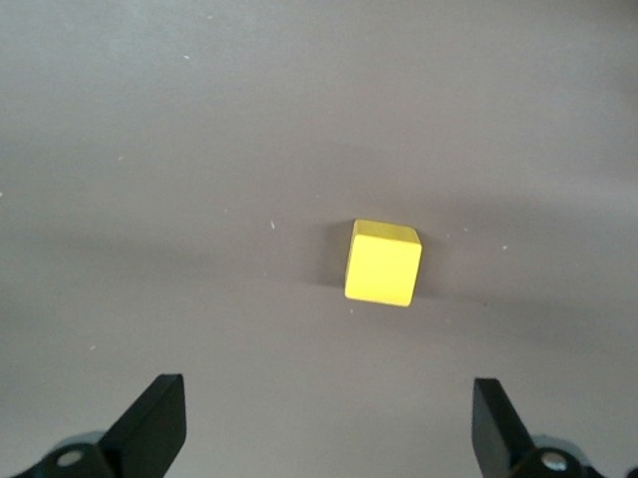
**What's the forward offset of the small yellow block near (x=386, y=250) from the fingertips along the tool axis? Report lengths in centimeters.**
19.2

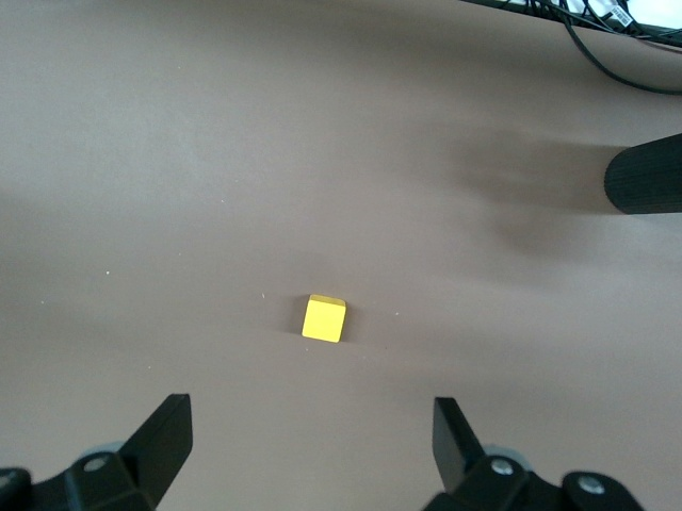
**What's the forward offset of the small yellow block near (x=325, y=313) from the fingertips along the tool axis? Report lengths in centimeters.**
37.0

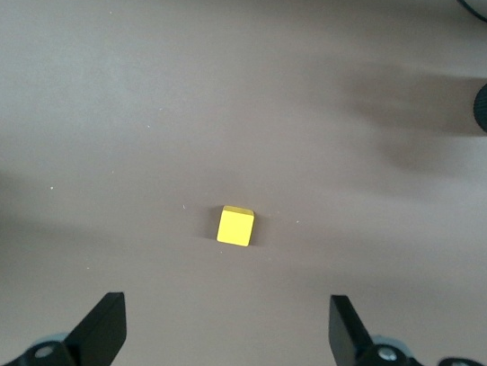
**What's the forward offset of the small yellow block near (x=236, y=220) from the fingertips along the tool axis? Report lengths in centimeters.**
36.8

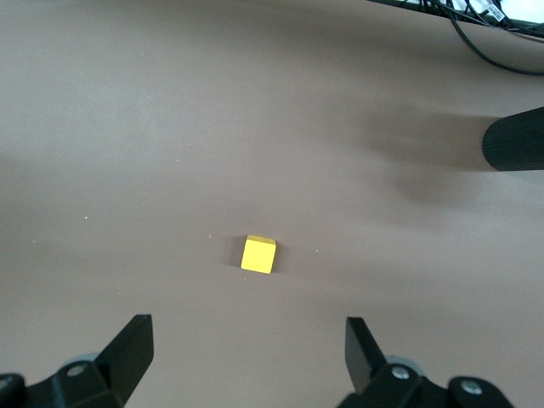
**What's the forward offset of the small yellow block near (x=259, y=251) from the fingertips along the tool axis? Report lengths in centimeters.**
37.1

